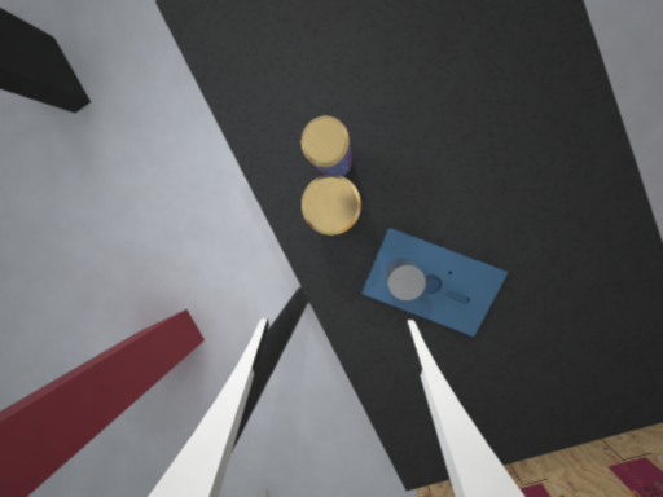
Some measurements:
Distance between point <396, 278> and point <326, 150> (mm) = 202
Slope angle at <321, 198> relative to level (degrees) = 0
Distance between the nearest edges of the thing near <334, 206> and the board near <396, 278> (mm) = 54
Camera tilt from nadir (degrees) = 12
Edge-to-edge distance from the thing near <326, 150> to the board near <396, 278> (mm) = 110
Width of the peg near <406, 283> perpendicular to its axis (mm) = 53
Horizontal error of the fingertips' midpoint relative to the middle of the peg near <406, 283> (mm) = 94
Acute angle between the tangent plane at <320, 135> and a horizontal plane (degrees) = 0
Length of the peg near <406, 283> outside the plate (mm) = 51
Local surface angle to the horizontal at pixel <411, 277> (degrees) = 0
